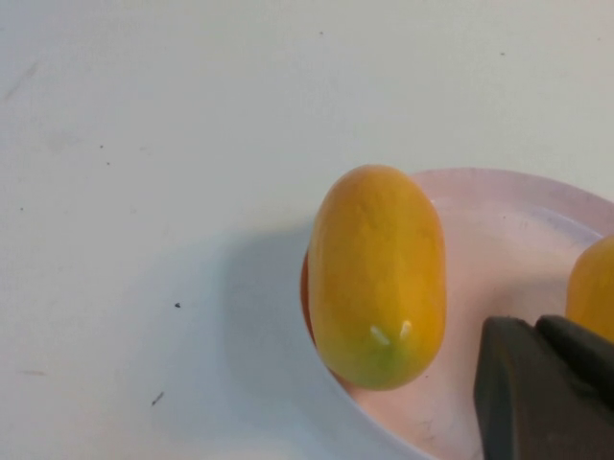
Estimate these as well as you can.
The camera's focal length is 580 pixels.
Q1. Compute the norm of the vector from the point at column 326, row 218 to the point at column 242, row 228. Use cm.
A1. 10.3 centimeters

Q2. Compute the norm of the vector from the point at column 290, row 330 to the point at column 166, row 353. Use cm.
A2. 5.6 centimeters

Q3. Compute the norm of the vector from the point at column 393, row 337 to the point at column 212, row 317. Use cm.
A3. 11.3 centimeters

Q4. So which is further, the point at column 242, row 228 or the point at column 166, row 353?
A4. the point at column 242, row 228

